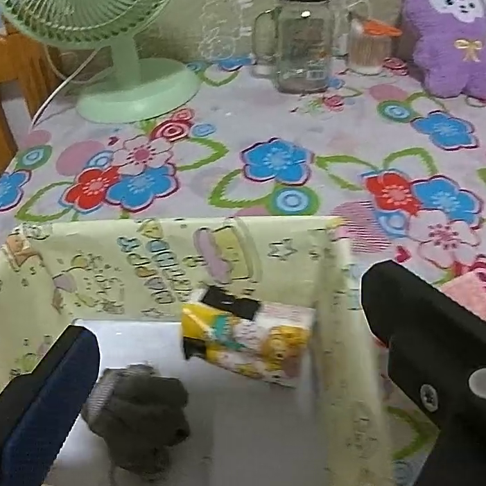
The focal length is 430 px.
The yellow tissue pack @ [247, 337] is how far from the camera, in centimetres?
Around 22.1 cm.

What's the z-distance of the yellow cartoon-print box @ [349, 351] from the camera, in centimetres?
The yellow cartoon-print box @ [349, 351] sits about 17.5 cm away.

